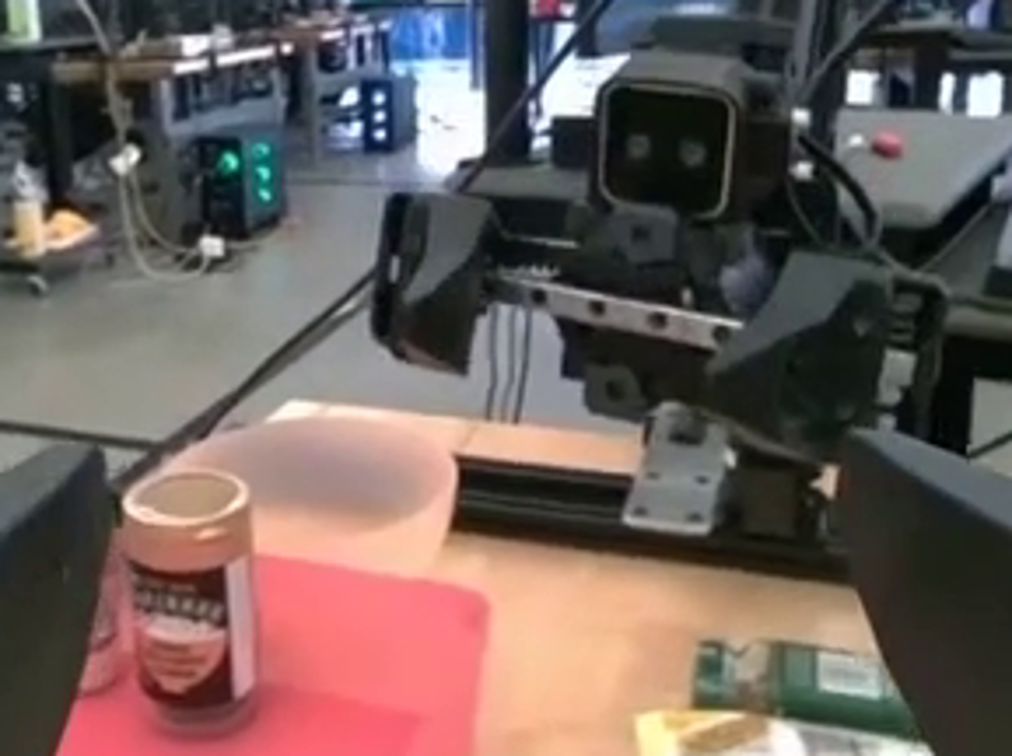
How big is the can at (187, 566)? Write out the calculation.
Real span ≈ 11.8 cm
Edges: (183, 469), (196, 728)
Span in the image = √((196 - 183)² + (728 - 469)²) = 259 px
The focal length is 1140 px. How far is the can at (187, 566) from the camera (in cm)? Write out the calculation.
Distance from the camera = focal length × real span / span in the image = 1140 × 11.8 / 259 = 51.9 cm
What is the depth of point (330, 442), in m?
0.722
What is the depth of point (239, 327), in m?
3.852
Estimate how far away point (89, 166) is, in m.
4.752
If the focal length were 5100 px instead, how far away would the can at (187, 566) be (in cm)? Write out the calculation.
Distance from the camera = focal length × real span / span in the image = 5100 × 11.8 / 259 = 232.4 cm
